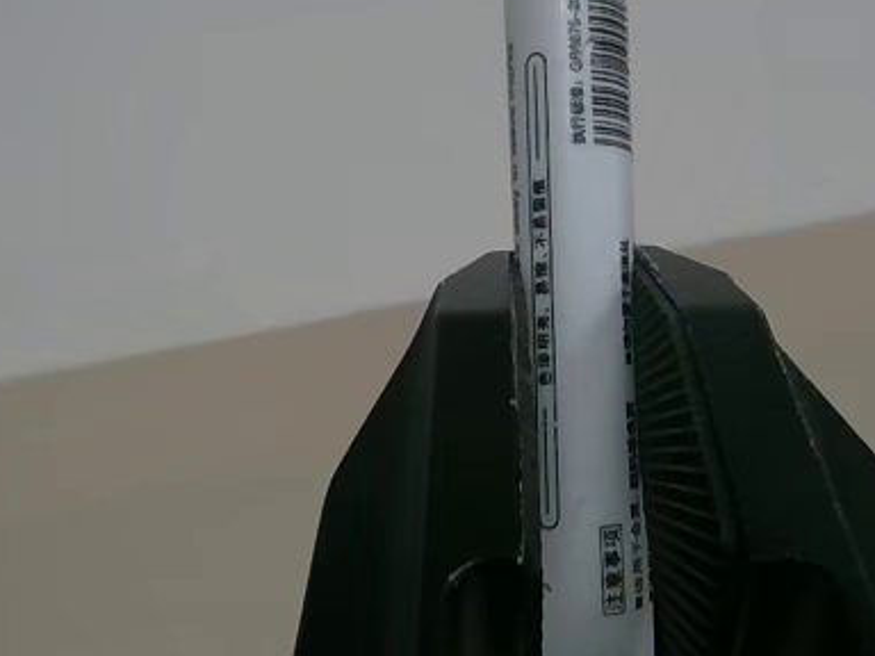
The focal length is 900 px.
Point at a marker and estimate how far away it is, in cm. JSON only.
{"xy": [568, 176], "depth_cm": 9.4}
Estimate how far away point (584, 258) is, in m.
0.093
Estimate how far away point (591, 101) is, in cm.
9.5
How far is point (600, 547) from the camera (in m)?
0.089
